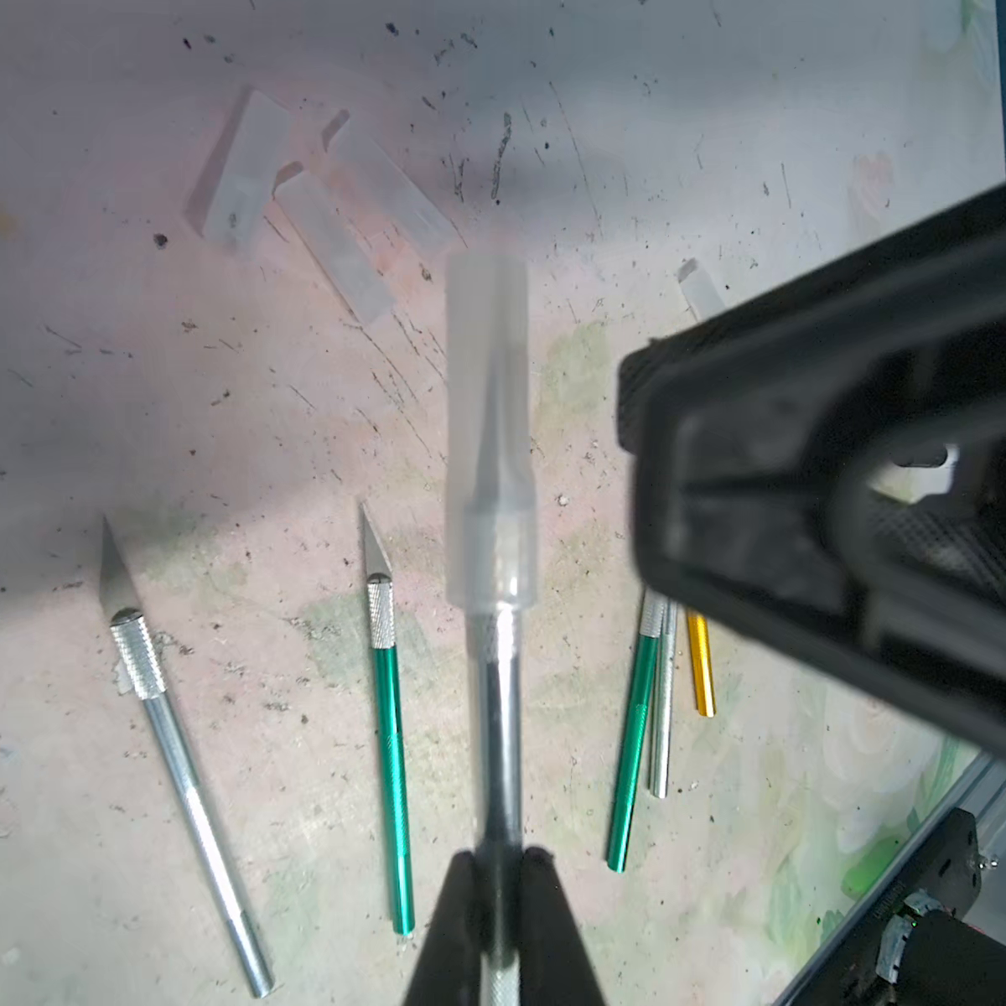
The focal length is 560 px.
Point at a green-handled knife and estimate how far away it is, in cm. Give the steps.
Position in the image: (380, 581)
Endpoints: (374, 531), (406, 933)
Span in pixels = sqrt((406 - 374)^2 + (933 - 531)^2) = 403 px
Actual span: about 12.7 cm
Depth = focal length * actual span / span in pixels = 560 * 12.7 / 403 = 17.6 cm
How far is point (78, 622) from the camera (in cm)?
14.3
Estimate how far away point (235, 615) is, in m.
0.161
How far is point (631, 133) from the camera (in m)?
0.214
